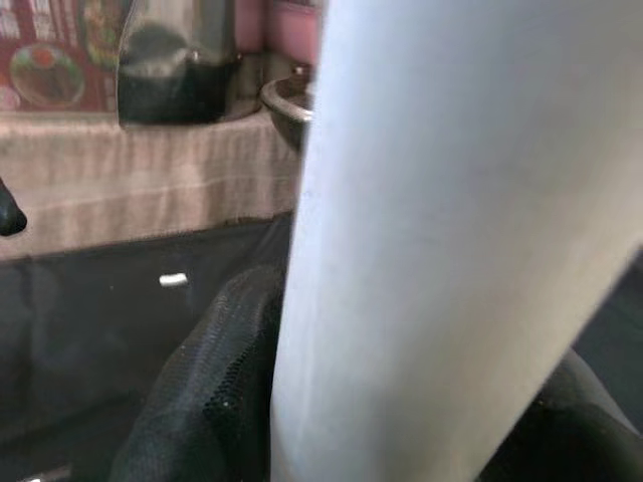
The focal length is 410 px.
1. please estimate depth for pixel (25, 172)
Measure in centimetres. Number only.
58.9
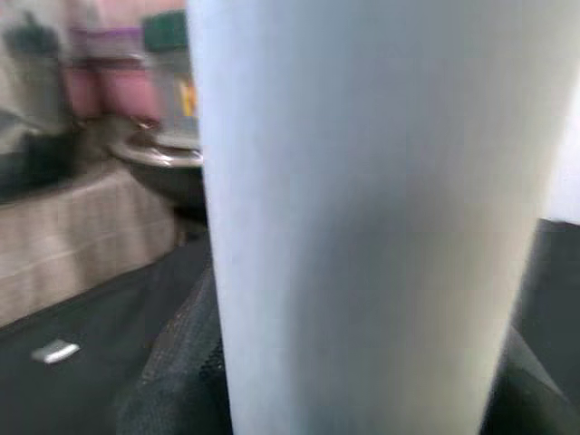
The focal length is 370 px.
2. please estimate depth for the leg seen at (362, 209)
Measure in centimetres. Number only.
5.2
